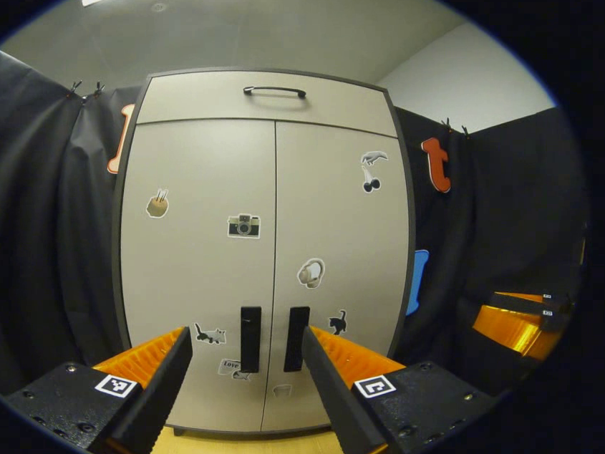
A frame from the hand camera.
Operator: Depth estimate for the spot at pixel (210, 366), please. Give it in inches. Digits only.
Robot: 12
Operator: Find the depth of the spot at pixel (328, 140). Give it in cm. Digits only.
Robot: 35
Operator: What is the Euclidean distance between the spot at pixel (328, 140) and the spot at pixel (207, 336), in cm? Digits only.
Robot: 41
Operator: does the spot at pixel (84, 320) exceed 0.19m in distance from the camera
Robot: yes
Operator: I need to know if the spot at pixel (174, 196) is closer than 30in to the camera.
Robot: yes
